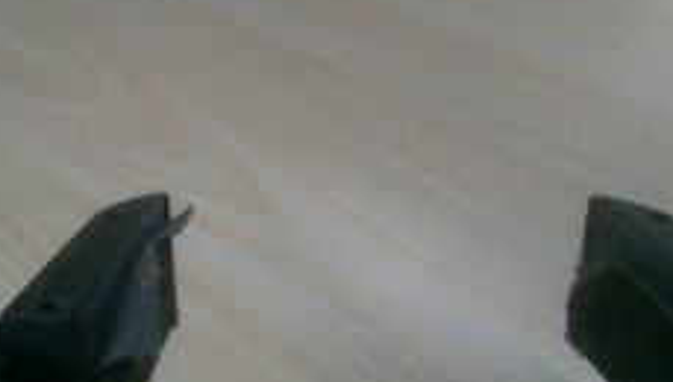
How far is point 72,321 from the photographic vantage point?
65 millimetres

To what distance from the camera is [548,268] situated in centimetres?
13.9

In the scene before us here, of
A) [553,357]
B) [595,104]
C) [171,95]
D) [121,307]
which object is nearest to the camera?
[121,307]

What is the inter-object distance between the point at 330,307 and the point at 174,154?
67 millimetres

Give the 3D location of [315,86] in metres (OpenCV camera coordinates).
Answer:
(-0.006, -0.030, 0.182)

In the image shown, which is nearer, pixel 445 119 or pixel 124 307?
pixel 124 307

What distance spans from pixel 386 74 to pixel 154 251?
10.6 cm

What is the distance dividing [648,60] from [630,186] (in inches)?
1.56

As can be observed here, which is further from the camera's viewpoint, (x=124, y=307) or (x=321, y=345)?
(x=321, y=345)

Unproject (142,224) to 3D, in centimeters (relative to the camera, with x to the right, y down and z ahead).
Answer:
(-2.7, 0.5, 8.8)

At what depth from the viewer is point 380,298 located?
0.14 metres

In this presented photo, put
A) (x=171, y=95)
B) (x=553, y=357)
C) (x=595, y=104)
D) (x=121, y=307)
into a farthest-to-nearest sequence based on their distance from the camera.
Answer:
(x=171, y=95) → (x=595, y=104) → (x=553, y=357) → (x=121, y=307)

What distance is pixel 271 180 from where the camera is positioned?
16.7 cm

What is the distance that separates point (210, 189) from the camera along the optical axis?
6.66 inches

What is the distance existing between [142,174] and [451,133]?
0.09 meters

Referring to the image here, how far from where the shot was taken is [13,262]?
0.17 metres

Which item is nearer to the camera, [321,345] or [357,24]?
[321,345]

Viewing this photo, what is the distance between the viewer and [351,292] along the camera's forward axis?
14.5 cm

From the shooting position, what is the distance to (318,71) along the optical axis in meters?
0.18

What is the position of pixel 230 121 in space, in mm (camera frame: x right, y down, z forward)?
(-30, -20, 181)

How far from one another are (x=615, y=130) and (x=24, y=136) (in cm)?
16.8

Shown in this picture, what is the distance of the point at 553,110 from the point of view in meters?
0.16

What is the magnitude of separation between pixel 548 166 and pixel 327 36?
0.253ft
